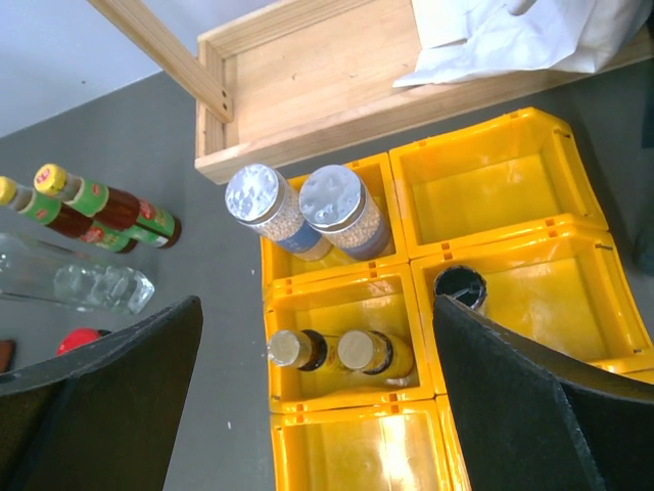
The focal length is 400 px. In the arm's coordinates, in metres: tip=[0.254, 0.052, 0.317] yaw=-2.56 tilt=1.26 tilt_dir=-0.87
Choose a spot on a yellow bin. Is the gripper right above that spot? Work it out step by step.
Yellow bin: at (503, 178)
Where the gripper would land: (412, 358)
Offset right in the image ≈ 0.104 m
Offset up in the image ≈ 0.193 m
Image right, in the arm's axes = (cos(yaw), sin(yaw)) = (cos(-2.56), sin(-2.56)) = (-0.836, -0.549)
Image up, in the arm's axes = (-sin(yaw), cos(yaw)) = (0.549, -0.836)
Move = offset right * image right + offset up * image up = 0.104 * (-0.836, -0.549) + 0.193 * (0.549, -0.836) = (0.019, -0.218) m
Goal = tip + move = (0.254, 0.052) + (0.019, -0.218) = (0.273, -0.166) m
Distance to move = sqrt(0.019^2 + (-0.218)^2) = 0.219 m
Lined up (within 0.02 m)? 0.219 >= 0.02, so no
